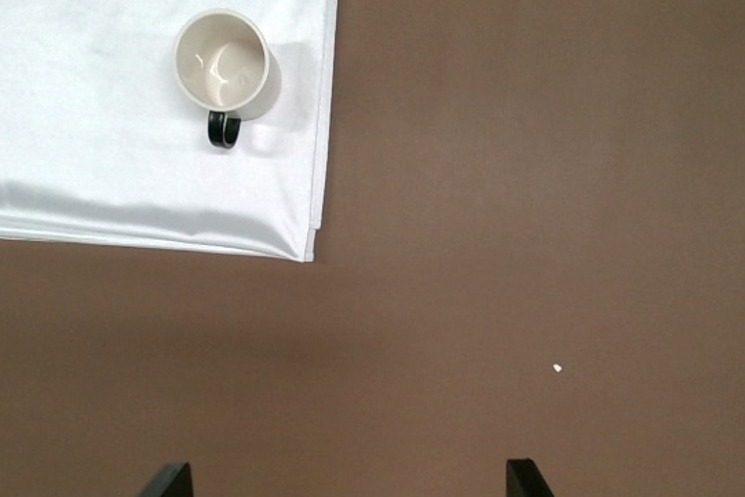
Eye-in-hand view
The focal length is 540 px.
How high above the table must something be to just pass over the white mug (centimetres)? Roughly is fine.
approx. 5 centimetres
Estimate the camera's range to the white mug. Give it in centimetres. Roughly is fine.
approx. 59 centimetres
